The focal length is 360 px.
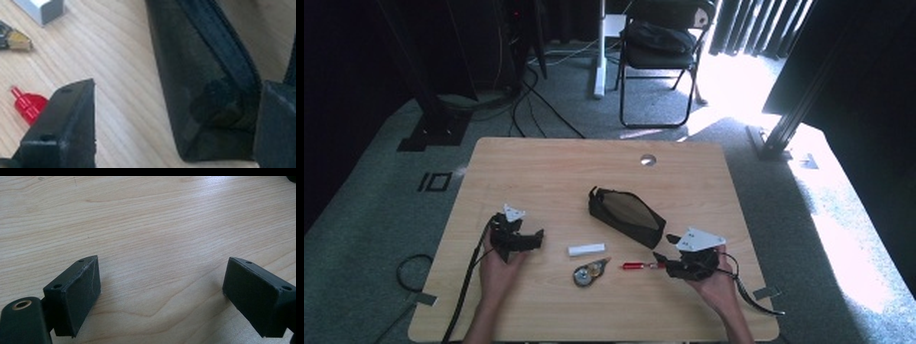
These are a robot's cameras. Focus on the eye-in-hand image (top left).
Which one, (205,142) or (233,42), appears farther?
(205,142)

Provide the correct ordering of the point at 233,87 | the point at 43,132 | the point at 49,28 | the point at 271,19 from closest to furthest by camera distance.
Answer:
1. the point at 43,132
2. the point at 233,87
3. the point at 49,28
4. the point at 271,19

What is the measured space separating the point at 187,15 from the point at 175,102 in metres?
0.041

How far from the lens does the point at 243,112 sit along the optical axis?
14.6 centimetres

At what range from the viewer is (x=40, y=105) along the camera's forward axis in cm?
18.7

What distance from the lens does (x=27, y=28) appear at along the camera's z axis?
228 mm

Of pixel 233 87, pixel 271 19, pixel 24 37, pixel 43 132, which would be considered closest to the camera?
pixel 43 132

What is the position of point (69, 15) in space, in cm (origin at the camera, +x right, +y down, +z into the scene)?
(-5.2, -4.5, 24.0)

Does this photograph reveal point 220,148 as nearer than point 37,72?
Yes

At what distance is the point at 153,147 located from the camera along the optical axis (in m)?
0.192

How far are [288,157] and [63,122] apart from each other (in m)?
0.053

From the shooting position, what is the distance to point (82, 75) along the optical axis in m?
0.213

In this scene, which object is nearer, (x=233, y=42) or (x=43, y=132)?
(x=43, y=132)

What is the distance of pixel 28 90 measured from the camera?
0.661 feet

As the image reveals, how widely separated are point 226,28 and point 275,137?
0.066 metres

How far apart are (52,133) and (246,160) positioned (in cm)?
13.3

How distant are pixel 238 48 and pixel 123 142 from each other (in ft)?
0.262

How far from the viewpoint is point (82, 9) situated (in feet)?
0.806

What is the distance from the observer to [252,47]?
24.5cm

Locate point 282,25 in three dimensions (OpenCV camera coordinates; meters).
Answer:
(0.097, -0.042, 0.264)

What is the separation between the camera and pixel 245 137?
0.545 ft

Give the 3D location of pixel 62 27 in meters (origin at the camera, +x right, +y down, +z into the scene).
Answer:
(-0.055, -0.036, 0.233)
